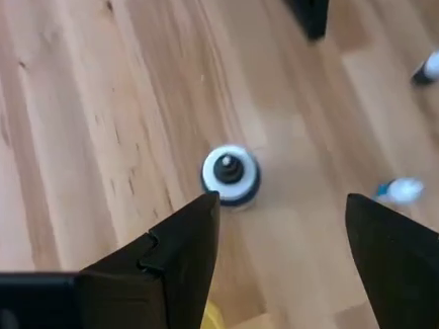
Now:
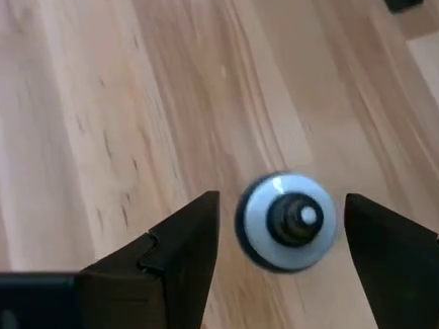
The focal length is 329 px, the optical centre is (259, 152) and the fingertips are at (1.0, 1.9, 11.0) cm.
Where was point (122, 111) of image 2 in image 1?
[128, 109]
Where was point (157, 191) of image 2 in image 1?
[153, 167]
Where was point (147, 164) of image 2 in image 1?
[146, 147]
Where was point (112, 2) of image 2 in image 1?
[118, 26]
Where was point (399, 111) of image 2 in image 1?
[332, 108]
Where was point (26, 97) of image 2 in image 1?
[57, 99]
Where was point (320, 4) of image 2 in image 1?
[275, 26]
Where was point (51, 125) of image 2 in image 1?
[75, 120]
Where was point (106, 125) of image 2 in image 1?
[116, 119]
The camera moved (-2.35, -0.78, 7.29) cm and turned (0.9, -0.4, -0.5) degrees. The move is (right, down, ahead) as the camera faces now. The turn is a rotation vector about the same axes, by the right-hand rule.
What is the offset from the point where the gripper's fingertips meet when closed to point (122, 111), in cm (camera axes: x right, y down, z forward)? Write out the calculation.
Same point in image 1: (128, 109)
Lens distortion: small
Without the rotation = (128, 109) rotated by (-0.9, 0.4, 0.5) degrees = (131, 113)
Shift in x = 131 - 122 = 9 px, too small to triangulate
Estimated depth ≈ 19.8 cm
Right of the camera = (x - centre x) · depth / focal length = (122 - 259) · 19.8 / 329 = -8.2 cm
Down from the camera = (y - centre y) · depth / focal length = (111 - 152) · 19.8 / 329 = -2.5 cm
From the fingertips = (right, down, depth) - fingertips = (-8.2, -2.5, 19.8) - (1.0, 1.9, 11.0) = (-9.2, -4.4, 8.8) cm
Between the fingers? no
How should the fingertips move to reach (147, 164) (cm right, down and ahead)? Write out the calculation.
Same point in image 1: (146, 147)
Lens distortion: small
Without the rotation = (146, 147) rotated by (-0.9, 0.4, 0.5) degrees = (149, 151)
Shift in y = 151 - 164 = -13 px
Pixels from centre = 151 - 152 = -1 px
Depth = (focal length · move down - pixels from centre · move ahead) / shift = (329 · (-0.78) - (-1) · 7.29) / (-13) = (-256.62 - (-7.29)) / (-13) = -249.33 / (-13) = 19.2 cm
Right of the camera = (x - centre x) · depth / focal length = (147 - 259) · 19.2 / 329 = -6.5 cm
Down from the camera = (y - centre y) · depth / focal length = (164 - 152) · 19.2 / 329 = 0.7 cm
From the fingertips = (right, down, depth) - fingertips = (-6.5, 0.7, 19.2) - (1.0, 1.9, 11.0) = (-7.5, -1.2, 8.2) cm
Between the fingers? no
